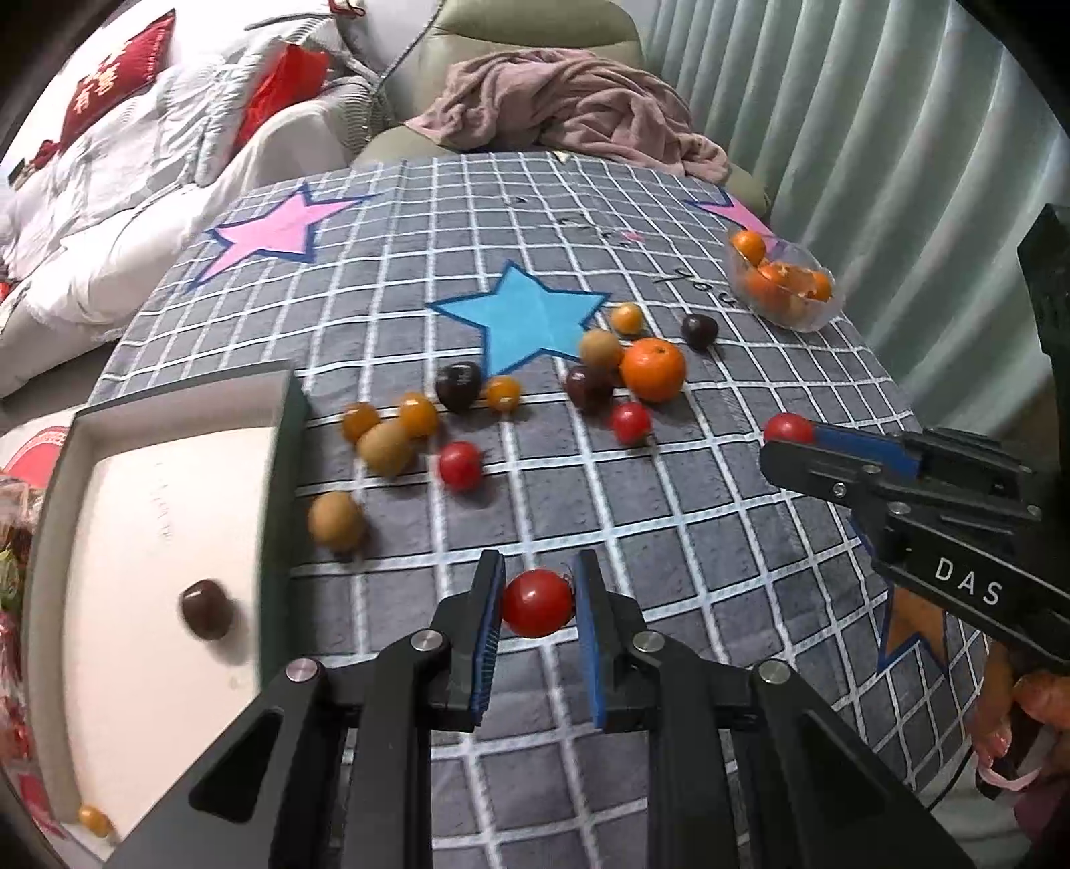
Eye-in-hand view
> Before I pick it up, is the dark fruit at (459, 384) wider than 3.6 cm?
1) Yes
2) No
2)
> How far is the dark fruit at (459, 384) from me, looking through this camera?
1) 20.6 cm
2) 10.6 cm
1)
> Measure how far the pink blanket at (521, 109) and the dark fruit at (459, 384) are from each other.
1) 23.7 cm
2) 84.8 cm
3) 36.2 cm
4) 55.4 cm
2)
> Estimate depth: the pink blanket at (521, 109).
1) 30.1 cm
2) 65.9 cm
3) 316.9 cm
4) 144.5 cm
2)
